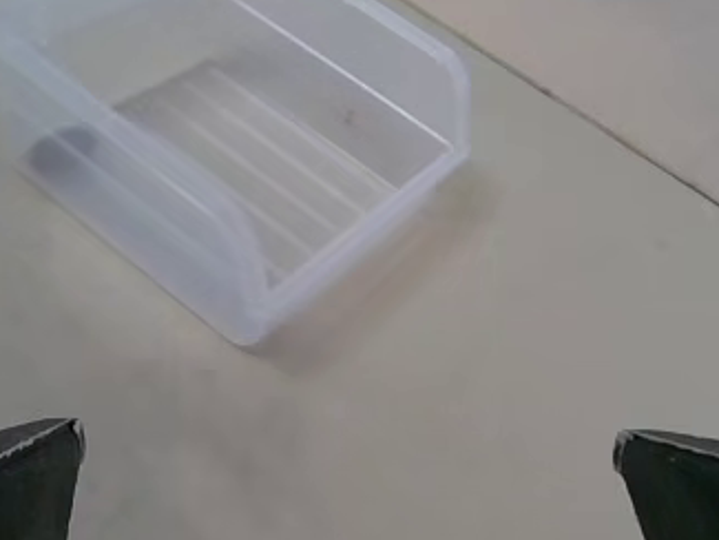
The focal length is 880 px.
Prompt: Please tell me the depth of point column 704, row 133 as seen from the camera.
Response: 37.4 cm

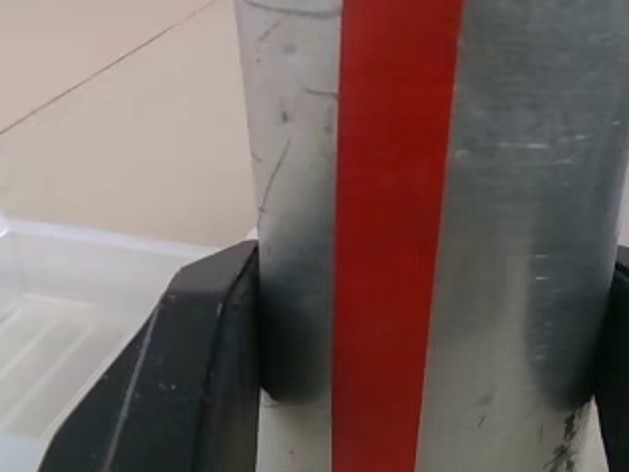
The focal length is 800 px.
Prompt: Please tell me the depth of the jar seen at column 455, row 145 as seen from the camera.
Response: 6.9 cm

